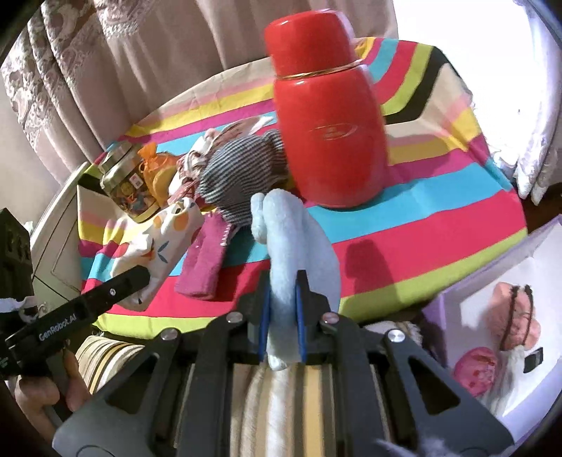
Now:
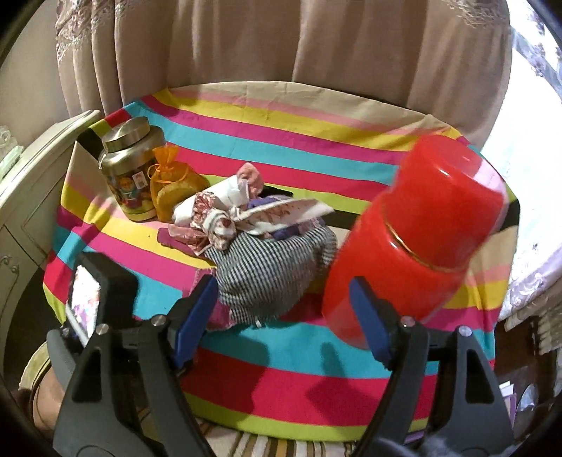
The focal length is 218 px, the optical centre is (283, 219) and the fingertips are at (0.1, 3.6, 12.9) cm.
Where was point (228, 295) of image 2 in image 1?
[209, 193]
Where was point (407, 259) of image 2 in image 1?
[312, 80]
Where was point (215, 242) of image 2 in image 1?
[196, 175]
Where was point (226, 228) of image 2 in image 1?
[198, 157]
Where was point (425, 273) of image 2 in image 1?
[331, 77]
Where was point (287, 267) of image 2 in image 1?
[242, 151]
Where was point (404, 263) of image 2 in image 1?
[313, 83]
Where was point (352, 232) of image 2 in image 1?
[275, 105]
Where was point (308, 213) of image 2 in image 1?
[254, 127]
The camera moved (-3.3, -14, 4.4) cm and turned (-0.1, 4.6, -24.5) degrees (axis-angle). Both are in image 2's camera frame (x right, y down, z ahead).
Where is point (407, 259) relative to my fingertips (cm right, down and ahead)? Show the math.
Match in image 1: (312, 80)
Lens distortion: too large to triangulate
Depth ≈ 12.9 cm
Right of the camera ≈ 8.4 cm
Down from the camera ≈ 2.7 cm
From the fingertips = (right, down, depth) - fingertips = (8.4, 2.7, 12.9) - (0.1, 3.6, 12.9) = (8.3, -0.9, 0.0) cm
Is that point where the fingertips would close? no
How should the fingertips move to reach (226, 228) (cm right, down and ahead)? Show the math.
Match in image 1: (198, 157)
Lens distortion: too large to triangulate
Depth ≈ 22.1 cm
Right of the camera ≈ -6.0 cm
Down from the camera ≈ 0.9 cm
From the fingertips = (right, down, depth) - fingertips = (-6.0, 0.9, 22.1) - (0.1, 3.6, 12.9) = (-6.1, -2.7, 9.2) cm
Is that point where the fingertips would close? no
